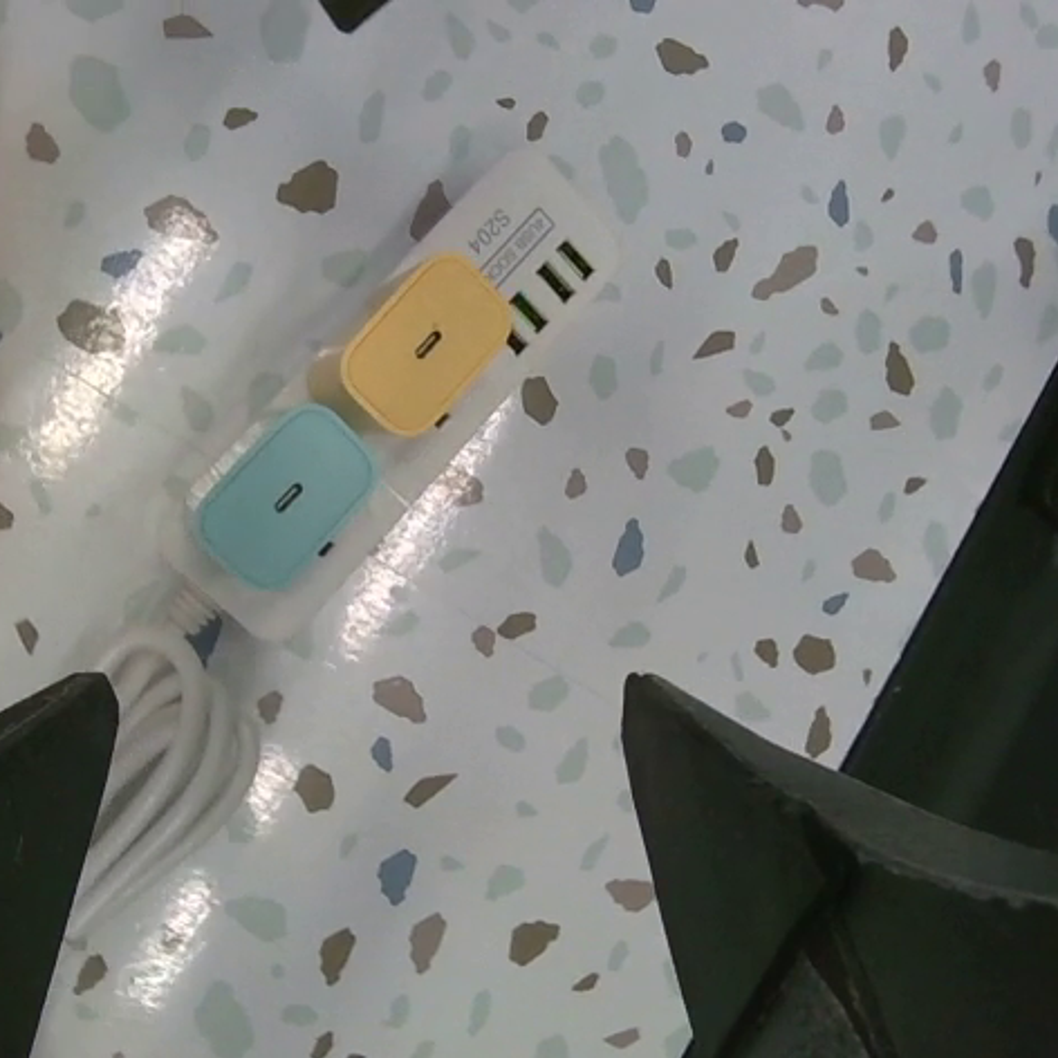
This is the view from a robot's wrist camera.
Q: From the camera's view, which way should the yellow plug at (431, 337) be slid if it is meant to get closer to the teal plug at (272, 516) sideways: left or right? Format: JSON
A: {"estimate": "left"}
Q: Coming at the teal plug at (272, 516) from the same side as the yellow plug at (431, 337): is that the right or left in the camera image? Format: JSON
A: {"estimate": "right"}
Q: After turning the picture upside down, would the yellow plug at (431, 337) end up nearer the top edge than the teal plug at (272, 516)? Format: JSON
A: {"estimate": "no"}
